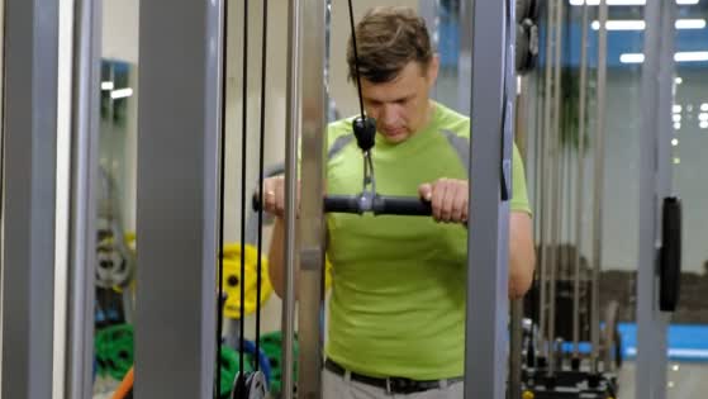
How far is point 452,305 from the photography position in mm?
1686

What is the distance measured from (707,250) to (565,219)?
0.50m

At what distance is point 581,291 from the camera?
345 cm

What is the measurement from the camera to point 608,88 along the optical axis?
353 centimetres

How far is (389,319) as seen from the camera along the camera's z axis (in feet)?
5.56

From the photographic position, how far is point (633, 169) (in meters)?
3.54

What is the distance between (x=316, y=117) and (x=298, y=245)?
9.3 inches

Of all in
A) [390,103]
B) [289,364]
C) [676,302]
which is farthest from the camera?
[676,302]

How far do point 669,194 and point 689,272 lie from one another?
462 millimetres

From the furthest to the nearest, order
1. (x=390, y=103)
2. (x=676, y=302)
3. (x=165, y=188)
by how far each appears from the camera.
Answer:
(x=676, y=302) → (x=390, y=103) → (x=165, y=188)

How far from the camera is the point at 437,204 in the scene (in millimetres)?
1391

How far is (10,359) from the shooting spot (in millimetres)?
1072

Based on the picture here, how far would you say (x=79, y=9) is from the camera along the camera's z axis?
149cm

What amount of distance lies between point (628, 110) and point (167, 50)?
2866 millimetres

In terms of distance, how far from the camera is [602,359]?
346cm

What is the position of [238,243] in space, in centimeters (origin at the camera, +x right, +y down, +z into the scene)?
(-18, 7, 153)

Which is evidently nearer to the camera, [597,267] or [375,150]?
[375,150]

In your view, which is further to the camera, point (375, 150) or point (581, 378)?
point (581, 378)

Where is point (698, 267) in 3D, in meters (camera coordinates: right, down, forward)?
(1.18, 0.23, 3.35)

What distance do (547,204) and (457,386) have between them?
6.05 ft

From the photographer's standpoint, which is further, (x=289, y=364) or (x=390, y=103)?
(x=390, y=103)

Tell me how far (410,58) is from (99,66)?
1.81 ft

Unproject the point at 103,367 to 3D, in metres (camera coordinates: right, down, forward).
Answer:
(-0.95, 0.64, 3.70)
